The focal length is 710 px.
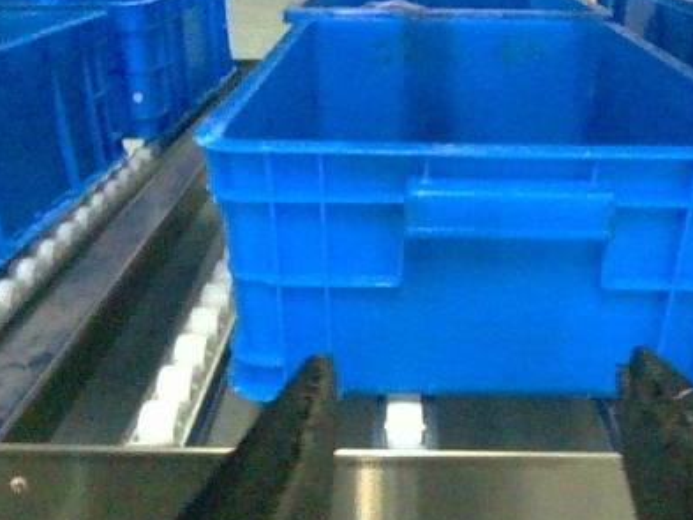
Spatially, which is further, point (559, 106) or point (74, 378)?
point (559, 106)

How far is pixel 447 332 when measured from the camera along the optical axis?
0.39 m

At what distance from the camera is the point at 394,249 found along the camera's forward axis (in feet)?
1.21

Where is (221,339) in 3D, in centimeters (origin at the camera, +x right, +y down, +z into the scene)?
(-9.0, 5.8, 52.0)

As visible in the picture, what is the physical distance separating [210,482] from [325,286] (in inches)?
11.82

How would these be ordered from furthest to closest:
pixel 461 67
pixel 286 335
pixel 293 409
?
1. pixel 461 67
2. pixel 286 335
3. pixel 293 409

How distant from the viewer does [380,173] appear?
1.135 feet

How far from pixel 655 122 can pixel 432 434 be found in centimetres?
31.8

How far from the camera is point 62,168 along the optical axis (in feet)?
2.35

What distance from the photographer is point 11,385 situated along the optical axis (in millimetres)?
428

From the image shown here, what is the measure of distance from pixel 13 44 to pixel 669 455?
641 mm

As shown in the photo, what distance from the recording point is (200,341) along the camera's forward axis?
0.50 meters

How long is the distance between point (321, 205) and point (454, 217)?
6.7cm

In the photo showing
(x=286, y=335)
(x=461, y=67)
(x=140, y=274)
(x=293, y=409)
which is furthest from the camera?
(x=461, y=67)

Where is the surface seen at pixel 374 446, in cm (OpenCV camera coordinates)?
(1.6, 10.6, 40.1)

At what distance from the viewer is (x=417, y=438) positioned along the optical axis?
40.0cm

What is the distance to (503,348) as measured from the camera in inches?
15.65

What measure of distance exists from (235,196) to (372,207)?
70 mm

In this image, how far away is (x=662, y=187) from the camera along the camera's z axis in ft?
1.11

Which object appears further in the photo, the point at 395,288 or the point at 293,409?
the point at 395,288

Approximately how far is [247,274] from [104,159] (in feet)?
1.56

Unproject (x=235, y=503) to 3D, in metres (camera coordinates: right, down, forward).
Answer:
(-0.011, 0.025, 0.073)

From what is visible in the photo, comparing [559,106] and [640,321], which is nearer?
[640,321]
